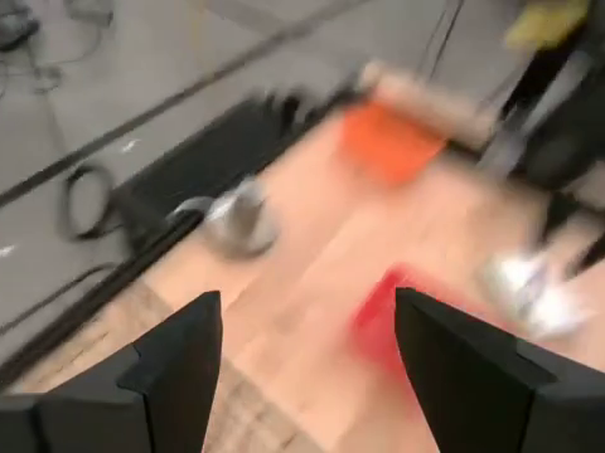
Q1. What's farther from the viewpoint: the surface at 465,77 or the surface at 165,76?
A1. the surface at 465,77

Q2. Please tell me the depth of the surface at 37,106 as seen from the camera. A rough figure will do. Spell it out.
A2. one hundred ninety-five centimetres

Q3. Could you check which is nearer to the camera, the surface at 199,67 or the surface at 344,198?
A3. the surface at 344,198

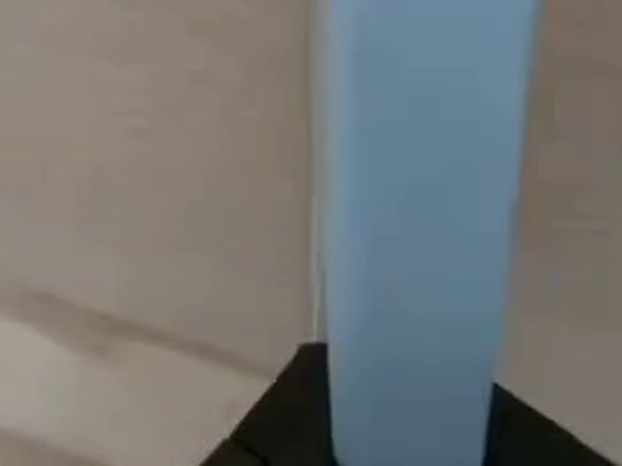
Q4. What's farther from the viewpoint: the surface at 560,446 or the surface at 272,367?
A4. the surface at 272,367

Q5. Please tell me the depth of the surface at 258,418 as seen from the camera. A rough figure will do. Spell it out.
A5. eight centimetres

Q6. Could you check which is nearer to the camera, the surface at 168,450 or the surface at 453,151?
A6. the surface at 453,151

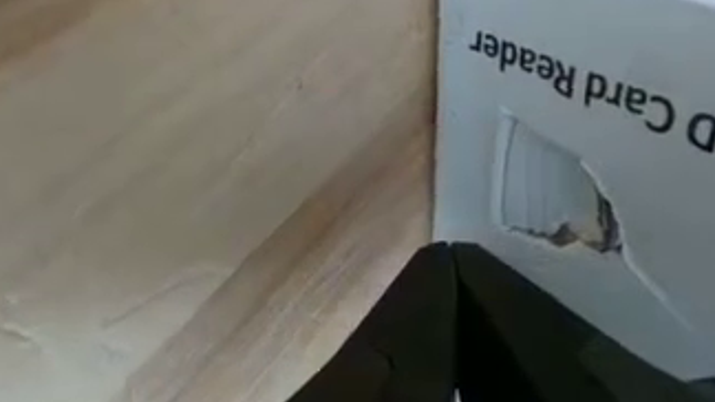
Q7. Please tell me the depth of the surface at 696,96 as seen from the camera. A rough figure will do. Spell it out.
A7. eight centimetres

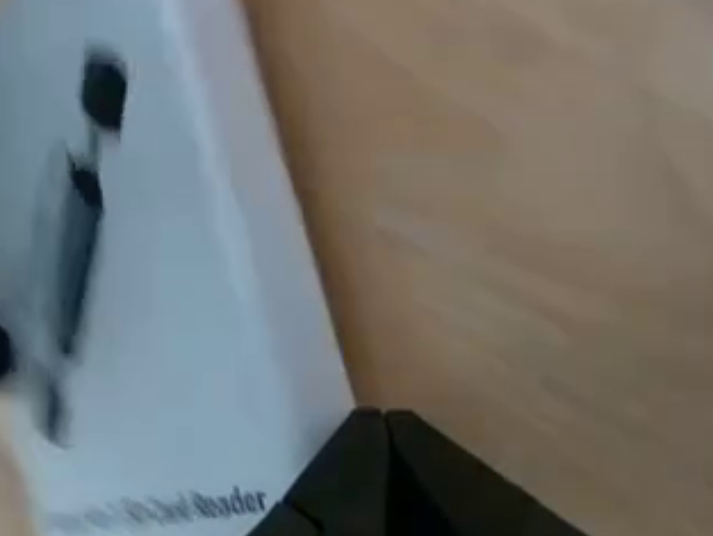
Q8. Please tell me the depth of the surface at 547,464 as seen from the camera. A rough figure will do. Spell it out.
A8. eleven centimetres

